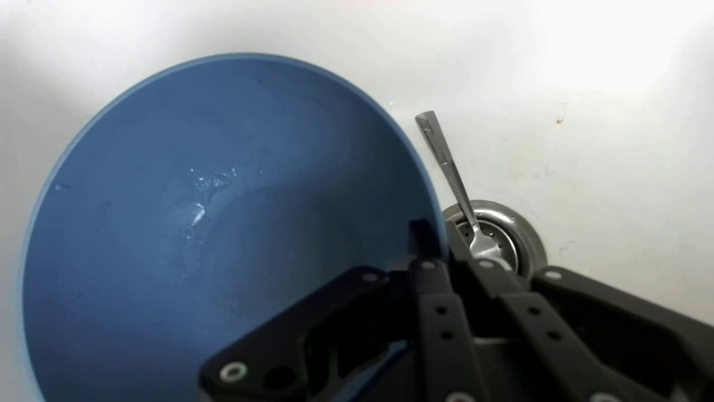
From the lens, the round steel drain near (527, 228) is about 0.377 meters away.
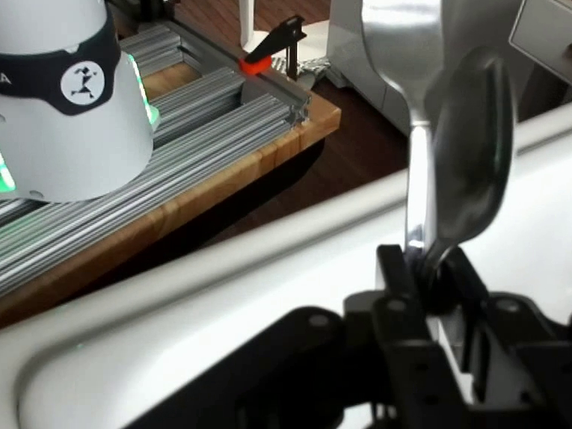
From the lens, the silver fork near (404, 37) is about 0.182 meters away.
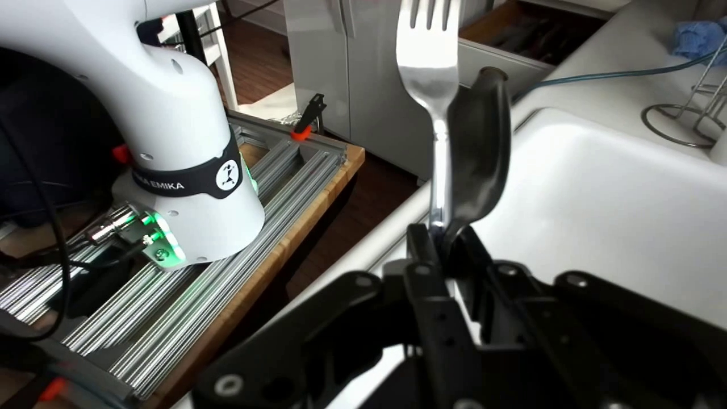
From the lens, the surface at (209, 316) is about 0.516 meters away.
